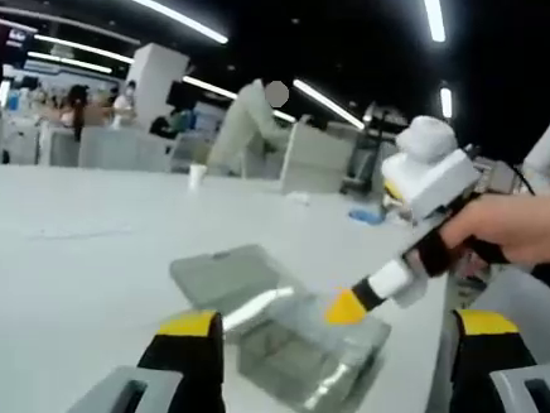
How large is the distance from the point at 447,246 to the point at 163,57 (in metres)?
5.81

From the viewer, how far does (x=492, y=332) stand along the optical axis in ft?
0.21

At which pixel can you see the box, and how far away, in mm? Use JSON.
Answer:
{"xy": [309, 360], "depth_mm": 260}

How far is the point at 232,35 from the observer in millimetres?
4016

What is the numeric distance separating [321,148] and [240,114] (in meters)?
0.60

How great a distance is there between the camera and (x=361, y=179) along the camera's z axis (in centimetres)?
221.6

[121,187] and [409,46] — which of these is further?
[409,46]

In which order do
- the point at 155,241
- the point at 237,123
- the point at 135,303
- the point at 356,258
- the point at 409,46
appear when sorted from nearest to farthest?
the point at 135,303
the point at 155,241
the point at 356,258
the point at 237,123
the point at 409,46

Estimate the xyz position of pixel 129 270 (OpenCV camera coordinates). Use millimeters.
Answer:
(-236, 100, 372)

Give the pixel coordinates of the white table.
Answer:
(58, 272)

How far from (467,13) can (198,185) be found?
3004mm

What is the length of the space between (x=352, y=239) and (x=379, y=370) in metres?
0.61

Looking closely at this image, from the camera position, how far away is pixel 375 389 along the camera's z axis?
23.3cm

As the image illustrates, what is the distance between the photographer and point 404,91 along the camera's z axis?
419.4 centimetres

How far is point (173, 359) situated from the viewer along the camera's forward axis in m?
0.08

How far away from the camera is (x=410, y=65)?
3289 millimetres

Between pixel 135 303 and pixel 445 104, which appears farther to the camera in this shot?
pixel 445 104

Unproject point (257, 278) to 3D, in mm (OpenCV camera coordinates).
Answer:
(-25, 97, 359)

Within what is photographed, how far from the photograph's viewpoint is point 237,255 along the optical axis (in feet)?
1.24
